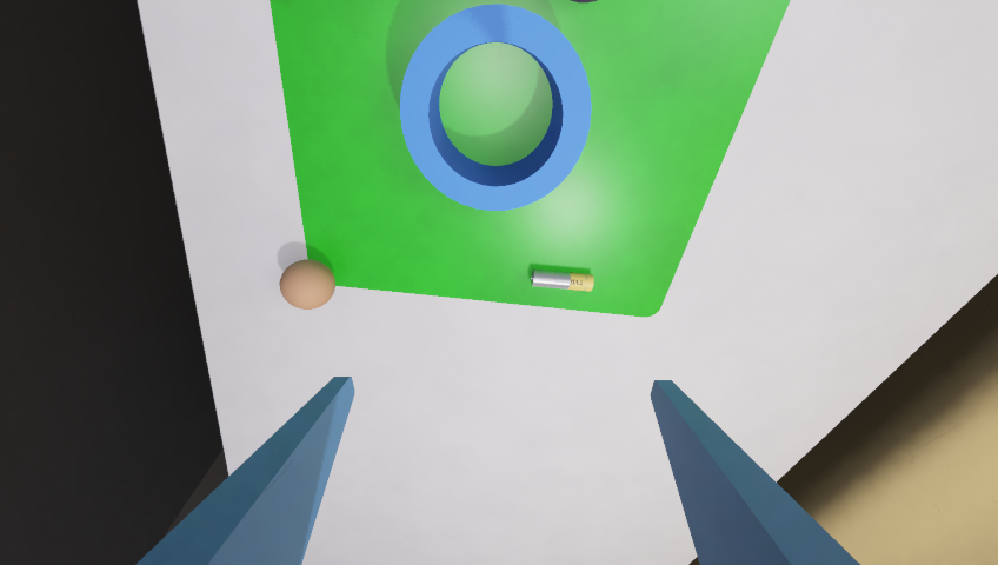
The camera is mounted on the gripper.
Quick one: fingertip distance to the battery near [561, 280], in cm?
21.6 cm
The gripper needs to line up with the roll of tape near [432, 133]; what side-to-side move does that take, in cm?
left by 4.2 cm
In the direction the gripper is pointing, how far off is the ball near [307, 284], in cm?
17.0 cm
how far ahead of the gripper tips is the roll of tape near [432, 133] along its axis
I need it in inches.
6.3 in
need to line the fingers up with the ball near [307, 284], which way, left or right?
left
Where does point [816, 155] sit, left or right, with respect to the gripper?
right
